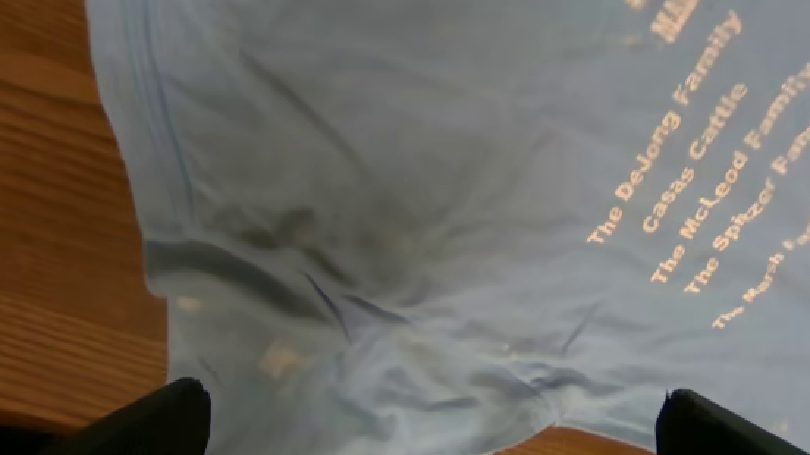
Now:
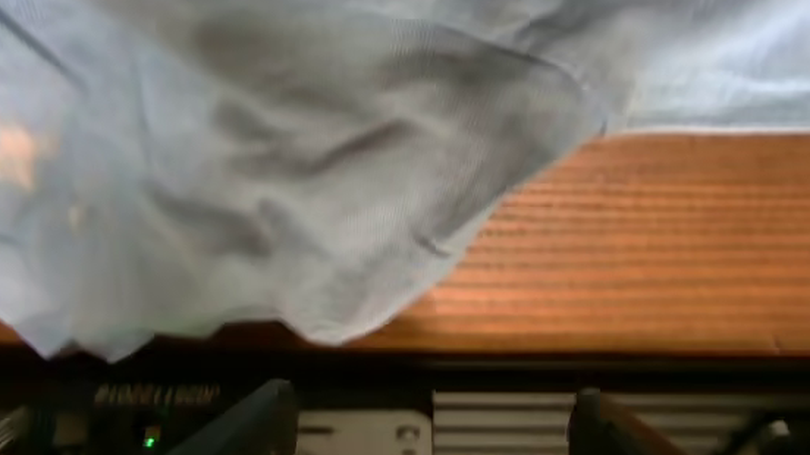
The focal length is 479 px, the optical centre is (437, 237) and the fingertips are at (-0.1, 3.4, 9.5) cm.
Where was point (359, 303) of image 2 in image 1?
out of view
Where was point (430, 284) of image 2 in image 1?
out of view
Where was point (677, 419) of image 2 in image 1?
out of view
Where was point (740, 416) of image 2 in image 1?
out of view
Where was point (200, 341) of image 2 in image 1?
out of view
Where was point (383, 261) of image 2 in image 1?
out of view
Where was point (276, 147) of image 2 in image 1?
[414, 394]
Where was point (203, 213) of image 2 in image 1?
[357, 411]
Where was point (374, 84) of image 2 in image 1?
[472, 383]
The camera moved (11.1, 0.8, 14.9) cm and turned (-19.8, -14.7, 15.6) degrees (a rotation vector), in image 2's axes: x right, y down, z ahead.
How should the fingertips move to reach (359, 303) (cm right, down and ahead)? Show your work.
Match in image 1: out of view, so can't triangulate
Depth ≈ 15.6 cm
Right of the camera = (x − centre x) × depth / focal length = (359 − 437) × 15.6 / 479 = -2.5 cm
Down from the camera = (y − centre y) × depth / focal length = (303 − 237) × 15.6 / 479 = 2.1 cm
From the fingertips = (right, down, depth) − fingertips = (-2.5, 2.1, 15.6) − (-0.1, 3.4, 9.5) = (-2.4, -1.3, 6.1) cm
Between the fingers? no
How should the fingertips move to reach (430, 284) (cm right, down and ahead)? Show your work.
Match in image 1: out of view, so can't triangulate
Depth ≈ 15.0 cm
Right of the camera = (x − centre x) × depth / focal length = (430 − 437) × 15.0 / 479 = -0.2 cm
Down from the camera = (y − centre y) × depth / focal length = (284 − 237) × 15.0 / 479 = 1.5 cm
From the fingertips = (right, down, depth) − fingertips = (-0.2, 1.5, 15.0) − (-0.1, 3.4, 9.5) = (-0.1, -1.9, 5.5) cm
Between the fingers? no
